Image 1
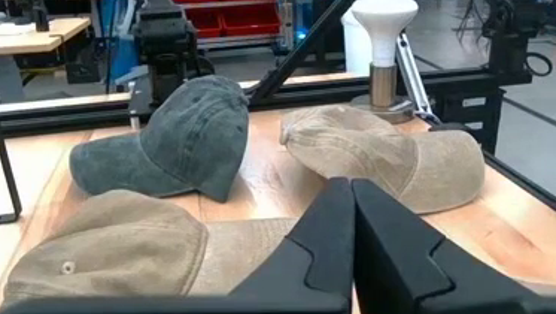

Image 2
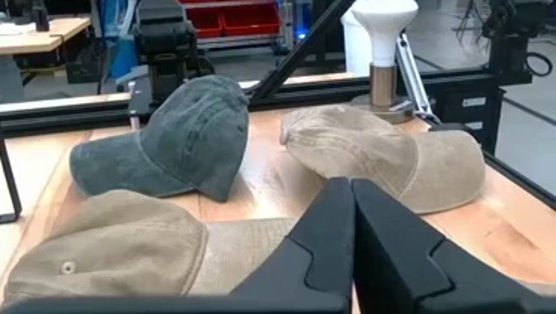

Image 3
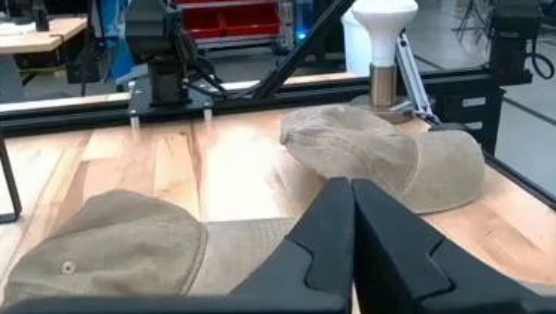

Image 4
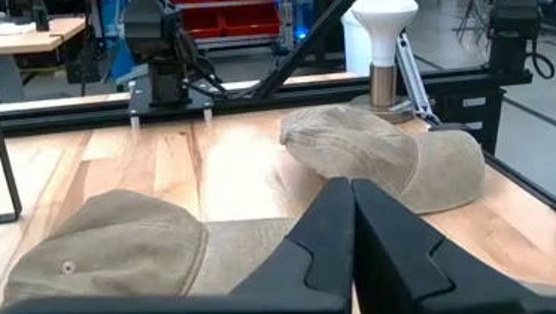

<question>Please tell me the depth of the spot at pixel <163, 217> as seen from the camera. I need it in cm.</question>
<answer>I'd say 39.6 centimetres.</answer>
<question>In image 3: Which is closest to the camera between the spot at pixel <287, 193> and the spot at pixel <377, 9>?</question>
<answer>Going with the spot at pixel <287, 193>.</answer>
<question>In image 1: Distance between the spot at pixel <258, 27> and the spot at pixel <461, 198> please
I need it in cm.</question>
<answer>About 405.9 centimetres apart.</answer>
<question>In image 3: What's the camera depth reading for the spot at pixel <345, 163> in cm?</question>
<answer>Estimated at 45.5 centimetres.</answer>
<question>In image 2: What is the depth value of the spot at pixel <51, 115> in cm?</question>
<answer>Close to 75.4 centimetres.</answer>
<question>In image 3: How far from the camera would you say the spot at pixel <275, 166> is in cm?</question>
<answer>It's about 58.8 centimetres away.</answer>
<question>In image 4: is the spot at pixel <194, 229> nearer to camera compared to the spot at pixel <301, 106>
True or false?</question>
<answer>true</answer>
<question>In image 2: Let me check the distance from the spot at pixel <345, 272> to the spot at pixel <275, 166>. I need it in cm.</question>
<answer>About 51.7 centimetres apart.</answer>
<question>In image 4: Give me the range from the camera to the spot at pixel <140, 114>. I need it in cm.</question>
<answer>Around 73.3 centimetres.</answer>
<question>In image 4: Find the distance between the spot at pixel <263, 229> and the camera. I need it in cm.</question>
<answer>Estimated at 41.1 centimetres.</answer>
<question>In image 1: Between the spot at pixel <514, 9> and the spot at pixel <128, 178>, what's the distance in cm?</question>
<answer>I get 65.0 centimetres.</answer>
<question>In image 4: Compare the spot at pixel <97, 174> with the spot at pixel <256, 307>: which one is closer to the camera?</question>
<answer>The spot at pixel <256, 307> is the nearer one.</answer>
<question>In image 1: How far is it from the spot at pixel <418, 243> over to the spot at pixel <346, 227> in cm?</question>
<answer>Around 1.2 centimetres.</answer>
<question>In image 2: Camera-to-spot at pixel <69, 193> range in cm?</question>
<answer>54.8 centimetres or so.</answer>
